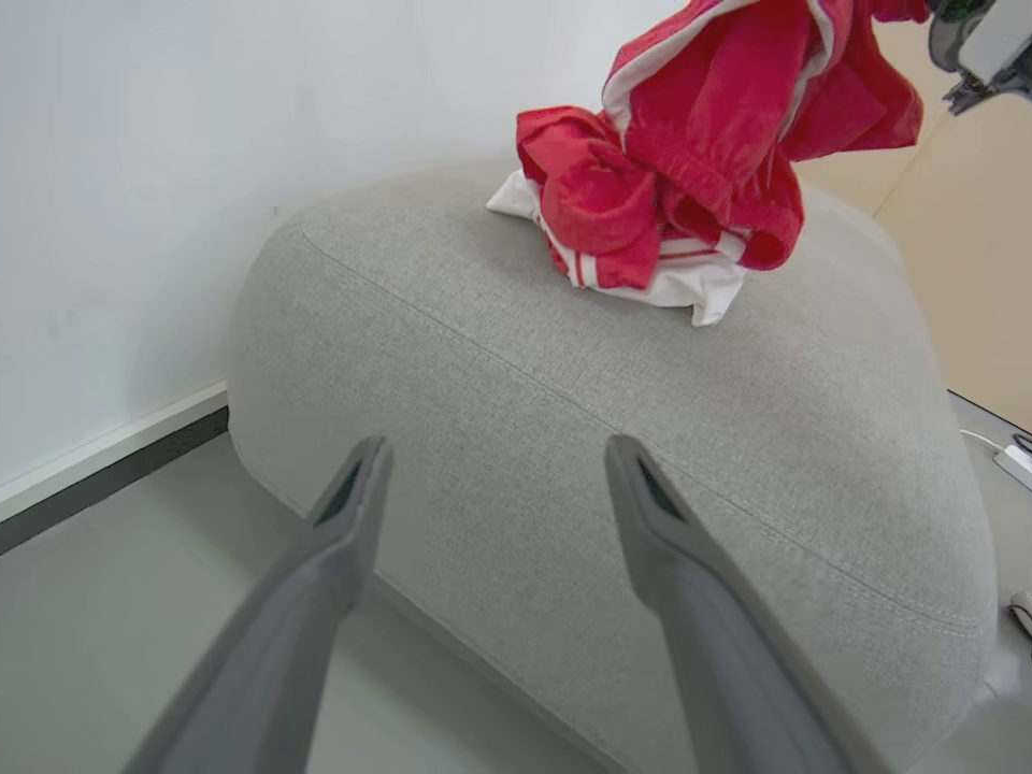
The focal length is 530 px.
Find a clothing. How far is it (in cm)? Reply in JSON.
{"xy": [678, 183], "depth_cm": 28.8}
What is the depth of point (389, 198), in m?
0.394
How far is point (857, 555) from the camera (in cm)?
27.1
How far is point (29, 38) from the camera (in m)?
0.286
